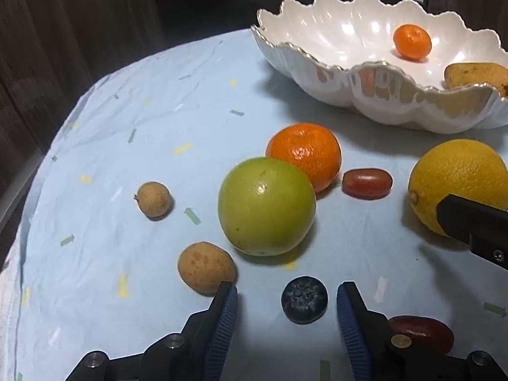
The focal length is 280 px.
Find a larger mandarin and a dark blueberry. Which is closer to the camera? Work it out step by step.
Larger mandarin: at (304, 156), depth ≈ 15.1 cm
Dark blueberry: at (304, 299), depth ≈ 12.0 cm
Comparison: 12.0 < 15.1
Closer to the camera: dark blueberry
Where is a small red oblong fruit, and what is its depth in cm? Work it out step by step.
Pixel: (367, 182)
Edges: (367, 168), (367, 200)
Span in the image = 200 - 168 = 32 px
Real span ≈ 1.9 cm
Distance = focal length * real span / span in the image = 280 * 1.9 / 32 = 16.6 cm
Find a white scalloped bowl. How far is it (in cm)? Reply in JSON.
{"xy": [317, 26], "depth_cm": 28.1}
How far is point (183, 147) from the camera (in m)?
0.205
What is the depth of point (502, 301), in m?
0.116
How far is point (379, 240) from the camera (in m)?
0.148
